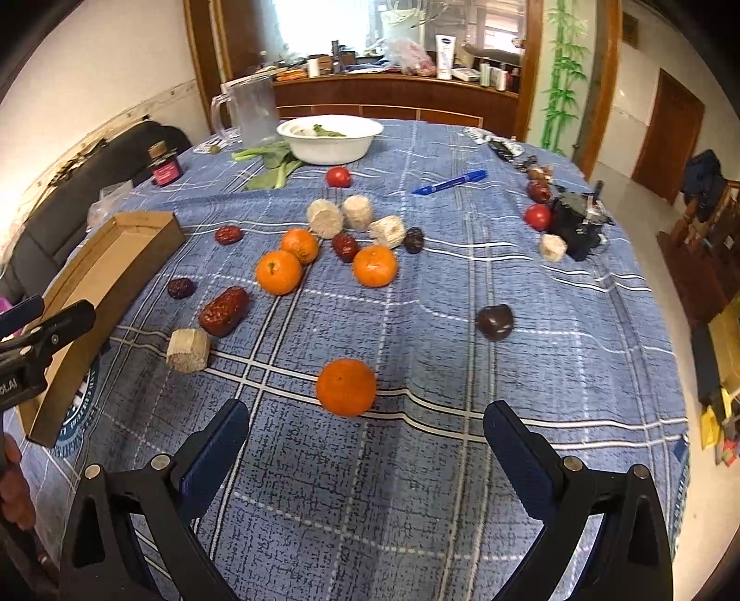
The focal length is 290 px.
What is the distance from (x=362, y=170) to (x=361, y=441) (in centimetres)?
33.1

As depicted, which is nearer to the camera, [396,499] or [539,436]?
[539,436]

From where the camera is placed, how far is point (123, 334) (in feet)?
0.667

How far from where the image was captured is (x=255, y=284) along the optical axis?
9.06 inches

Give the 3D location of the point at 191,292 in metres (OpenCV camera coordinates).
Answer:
(-0.162, -0.025, 0.227)

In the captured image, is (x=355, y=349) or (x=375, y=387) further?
(x=355, y=349)

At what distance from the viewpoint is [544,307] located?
19.3 cm

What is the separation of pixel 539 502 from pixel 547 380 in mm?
131

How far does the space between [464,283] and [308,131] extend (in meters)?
0.353

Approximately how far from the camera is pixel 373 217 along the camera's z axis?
0.264 meters

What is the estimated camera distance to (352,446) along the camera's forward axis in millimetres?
151

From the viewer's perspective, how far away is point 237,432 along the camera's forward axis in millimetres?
91

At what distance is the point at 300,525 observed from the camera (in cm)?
12.2

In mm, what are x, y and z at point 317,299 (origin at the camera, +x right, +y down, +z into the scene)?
(-37, -15, 217)

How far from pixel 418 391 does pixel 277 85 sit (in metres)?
1.185

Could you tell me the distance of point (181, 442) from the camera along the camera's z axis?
0.149m

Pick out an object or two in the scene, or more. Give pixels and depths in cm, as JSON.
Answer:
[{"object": "blue plaid cloth", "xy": [555, 370], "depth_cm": 16.6}]

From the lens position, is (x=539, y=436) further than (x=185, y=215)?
No
